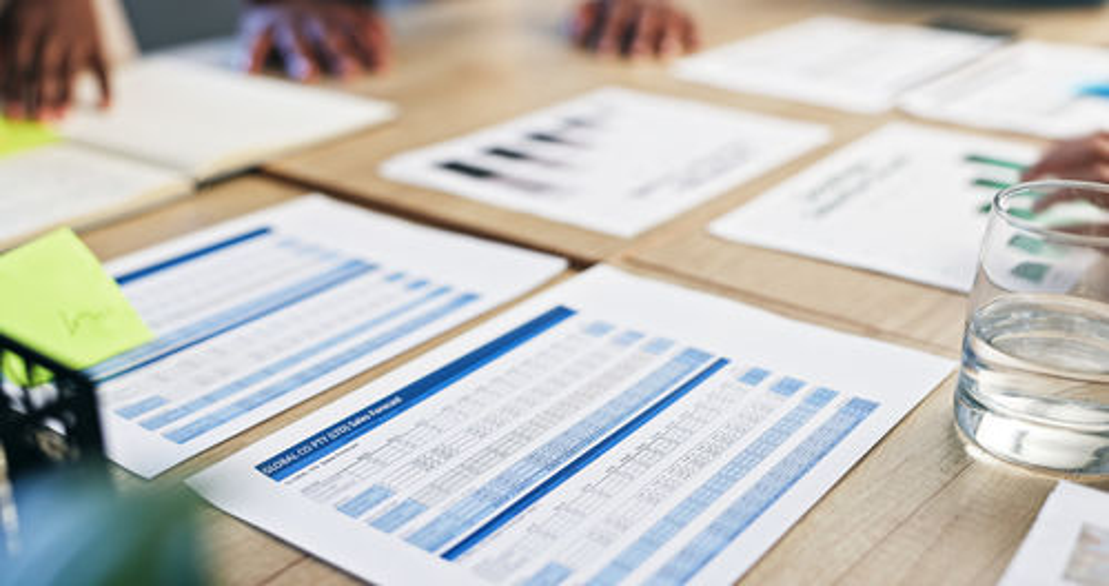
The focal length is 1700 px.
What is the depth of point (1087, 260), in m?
0.709
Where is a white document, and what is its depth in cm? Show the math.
Position in the image: (285, 316)
Opposite edges: (98, 382), (555, 258)
Apparent size = √((555 − 98)² + (382 − 258)²) = 474 px
True size ≈ 24.0 cm
Depth = focal length × true size / apparent size = 1700 × 24.0 / 474 = 86.1 cm
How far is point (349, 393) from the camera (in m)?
0.787
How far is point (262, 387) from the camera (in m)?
0.793
